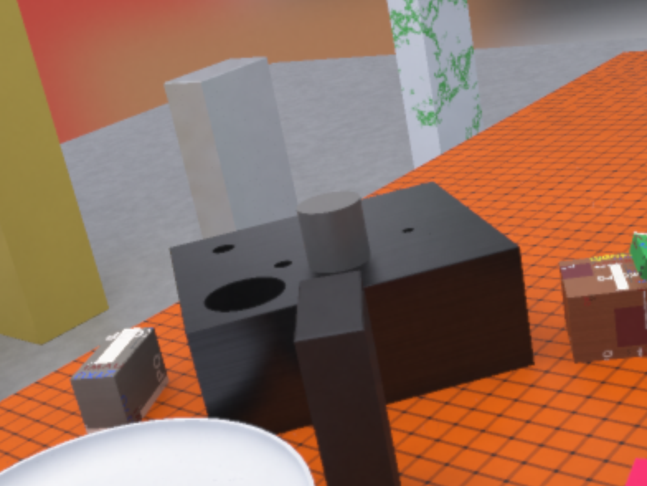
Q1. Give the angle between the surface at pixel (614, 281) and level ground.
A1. 0 degrees

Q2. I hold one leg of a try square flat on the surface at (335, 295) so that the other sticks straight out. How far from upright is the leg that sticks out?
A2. 0 degrees

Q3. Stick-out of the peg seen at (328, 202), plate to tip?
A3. 1.5 inches

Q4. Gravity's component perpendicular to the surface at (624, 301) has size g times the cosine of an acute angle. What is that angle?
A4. 90 degrees

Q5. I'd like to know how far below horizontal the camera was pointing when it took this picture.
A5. 19 degrees

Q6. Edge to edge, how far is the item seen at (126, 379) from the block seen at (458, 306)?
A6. 0.9 inches

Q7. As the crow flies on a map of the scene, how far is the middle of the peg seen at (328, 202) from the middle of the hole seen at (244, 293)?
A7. 2.6 inches

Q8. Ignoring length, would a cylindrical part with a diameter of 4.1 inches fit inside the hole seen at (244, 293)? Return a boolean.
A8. False

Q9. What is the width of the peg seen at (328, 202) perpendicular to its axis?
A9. 1.6 inches

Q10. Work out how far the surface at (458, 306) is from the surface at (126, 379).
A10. 8.5 inches

